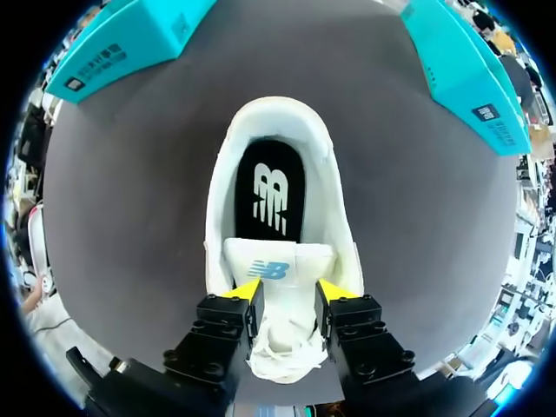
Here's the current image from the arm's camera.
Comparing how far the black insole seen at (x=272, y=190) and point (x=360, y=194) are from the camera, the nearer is the black insole seen at (x=272, y=190).
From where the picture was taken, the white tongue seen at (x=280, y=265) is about 102 millimeters away.
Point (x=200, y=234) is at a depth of 187 millimeters.
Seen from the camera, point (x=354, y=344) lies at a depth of 56 millimeters.
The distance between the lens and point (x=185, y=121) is 172 millimeters.
